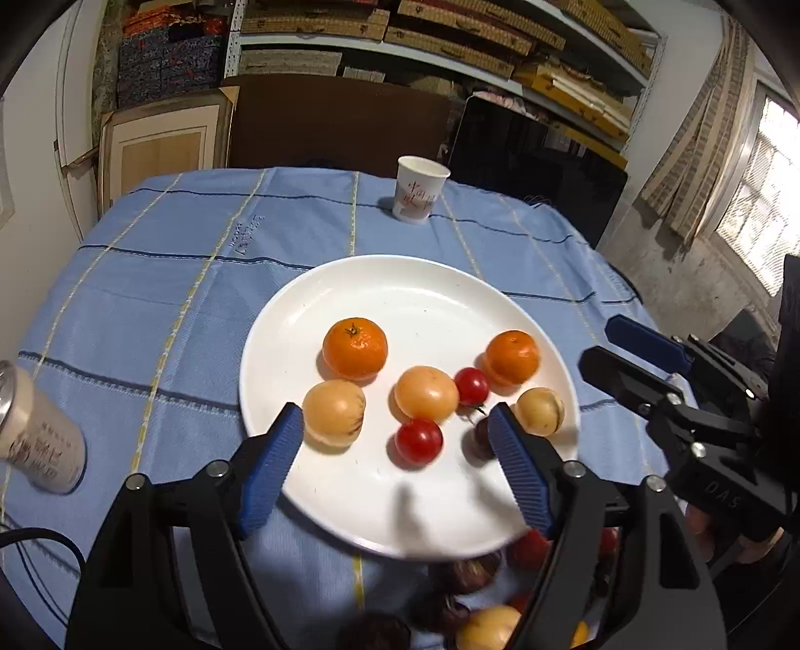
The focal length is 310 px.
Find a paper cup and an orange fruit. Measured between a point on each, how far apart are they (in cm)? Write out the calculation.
Paper cup: at (420, 177), depth ~ 36.1 cm
Orange fruit: at (354, 346), depth ~ 20.0 cm
Offset in the image plane ~ 21.5 cm
Depth offset = 36.1 - 20.0 = 16.1 cm
Total distance = sqrt(offset in the image plane**2 + depth offset**2) = sqrt(21.5**2 + 16.1**2) = 26.9 cm
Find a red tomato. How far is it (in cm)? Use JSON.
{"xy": [418, 441], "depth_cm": 17.5}
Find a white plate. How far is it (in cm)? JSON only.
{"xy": [437, 314], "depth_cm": 29.1}
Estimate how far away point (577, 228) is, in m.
1.351
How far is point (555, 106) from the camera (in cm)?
97.2
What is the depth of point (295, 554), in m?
0.139
